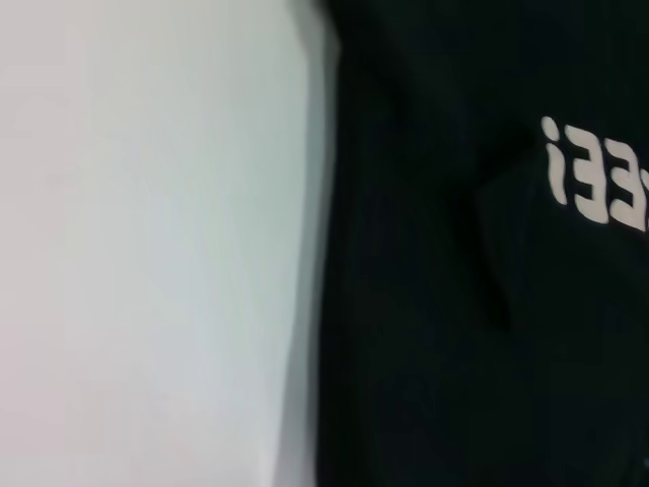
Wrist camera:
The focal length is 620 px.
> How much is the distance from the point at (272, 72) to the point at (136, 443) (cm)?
13.6 centimeters.
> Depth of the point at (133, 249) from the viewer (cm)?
18.7 centimeters.
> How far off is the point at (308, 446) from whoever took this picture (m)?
0.214 meters.
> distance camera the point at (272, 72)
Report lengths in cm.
22.9 centimeters.
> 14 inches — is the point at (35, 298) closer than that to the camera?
Yep.
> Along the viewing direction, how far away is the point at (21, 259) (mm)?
168 millimeters.
